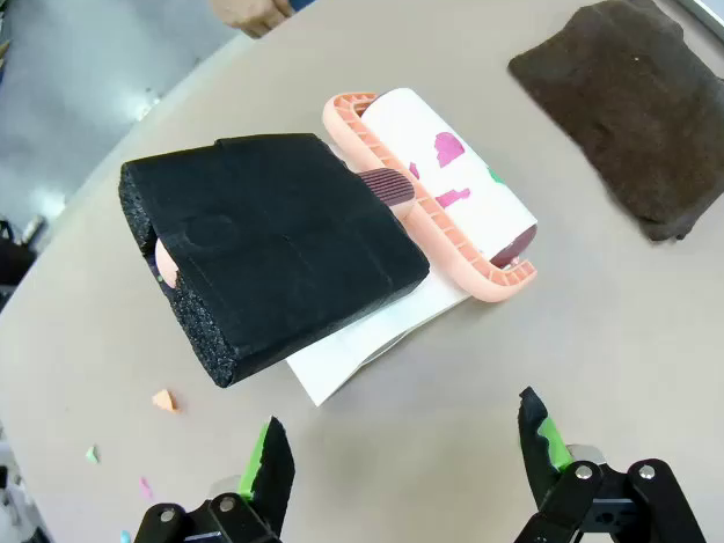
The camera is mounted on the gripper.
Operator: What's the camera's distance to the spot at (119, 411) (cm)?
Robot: about 26.7 cm
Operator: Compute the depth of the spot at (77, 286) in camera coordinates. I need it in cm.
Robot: about 29.4 cm
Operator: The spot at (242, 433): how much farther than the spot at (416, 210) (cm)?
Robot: about 6.1 cm
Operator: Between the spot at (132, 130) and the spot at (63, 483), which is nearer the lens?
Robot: the spot at (63, 483)
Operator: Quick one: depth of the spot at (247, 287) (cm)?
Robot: about 11.2 cm
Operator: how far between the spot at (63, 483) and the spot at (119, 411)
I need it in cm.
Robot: about 11.3 cm
